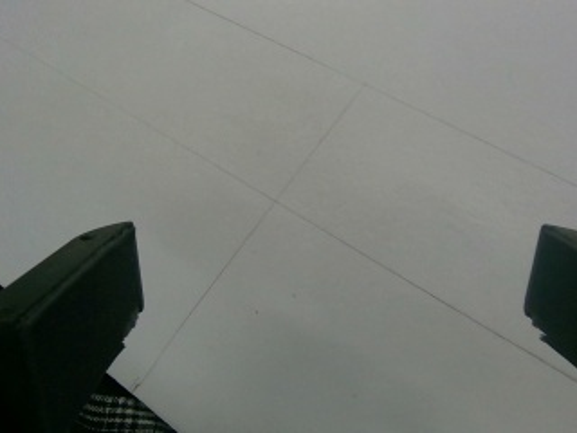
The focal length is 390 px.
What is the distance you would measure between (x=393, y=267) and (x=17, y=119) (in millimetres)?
229

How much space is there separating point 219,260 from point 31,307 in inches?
5.21

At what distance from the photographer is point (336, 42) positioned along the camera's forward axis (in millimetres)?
248

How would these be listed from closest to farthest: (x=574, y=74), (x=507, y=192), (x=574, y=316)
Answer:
(x=574, y=316) → (x=507, y=192) → (x=574, y=74)

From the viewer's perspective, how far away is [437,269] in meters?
0.19

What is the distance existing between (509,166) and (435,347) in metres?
0.11

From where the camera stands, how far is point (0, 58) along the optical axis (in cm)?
25.1

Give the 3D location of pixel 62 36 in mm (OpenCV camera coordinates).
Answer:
(-148, -118, 257)

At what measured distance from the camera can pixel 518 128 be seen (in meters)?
0.22

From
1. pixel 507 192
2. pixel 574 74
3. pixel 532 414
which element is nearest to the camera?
pixel 532 414

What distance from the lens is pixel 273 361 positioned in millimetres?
174

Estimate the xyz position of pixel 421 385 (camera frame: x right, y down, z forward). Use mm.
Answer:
(57, 73, 168)

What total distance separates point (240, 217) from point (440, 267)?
0.10 metres

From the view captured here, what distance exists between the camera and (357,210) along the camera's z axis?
20.1cm

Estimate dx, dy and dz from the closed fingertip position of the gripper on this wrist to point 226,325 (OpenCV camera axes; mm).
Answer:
(-39, 44, 68)

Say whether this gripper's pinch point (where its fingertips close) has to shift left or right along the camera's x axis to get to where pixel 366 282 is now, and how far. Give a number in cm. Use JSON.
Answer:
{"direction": "right", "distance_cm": 2.7}

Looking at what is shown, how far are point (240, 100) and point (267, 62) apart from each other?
0.03 meters

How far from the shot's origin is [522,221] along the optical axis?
196mm

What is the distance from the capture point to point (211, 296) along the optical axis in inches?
7.33

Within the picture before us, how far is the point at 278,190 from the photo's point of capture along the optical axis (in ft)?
0.68

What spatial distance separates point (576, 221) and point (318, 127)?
142 millimetres

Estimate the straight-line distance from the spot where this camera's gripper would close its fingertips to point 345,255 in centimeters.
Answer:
8.3

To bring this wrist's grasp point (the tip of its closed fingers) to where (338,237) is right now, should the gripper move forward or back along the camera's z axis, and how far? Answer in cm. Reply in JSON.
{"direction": "forward", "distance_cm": 8.4}

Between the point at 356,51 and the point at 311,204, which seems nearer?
the point at 311,204

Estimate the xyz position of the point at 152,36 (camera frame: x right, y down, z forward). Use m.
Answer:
(-0.088, -0.117, 0.255)

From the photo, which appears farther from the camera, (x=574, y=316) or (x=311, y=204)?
(x=311, y=204)

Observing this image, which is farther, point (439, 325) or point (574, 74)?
point (574, 74)
